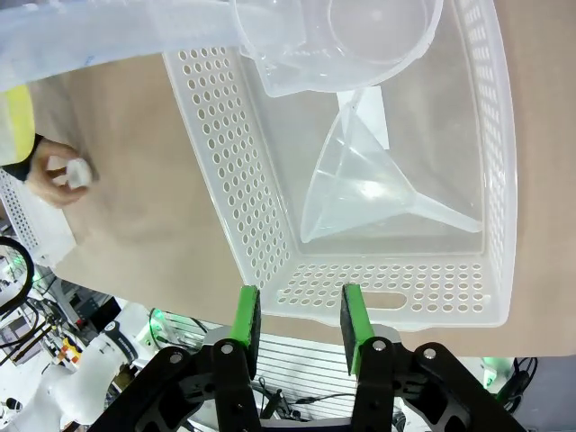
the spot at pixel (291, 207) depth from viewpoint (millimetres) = 316
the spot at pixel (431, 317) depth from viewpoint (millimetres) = 218
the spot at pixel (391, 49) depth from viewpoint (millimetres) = 211
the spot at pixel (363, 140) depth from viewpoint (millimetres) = 255
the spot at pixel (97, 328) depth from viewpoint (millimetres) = 1991
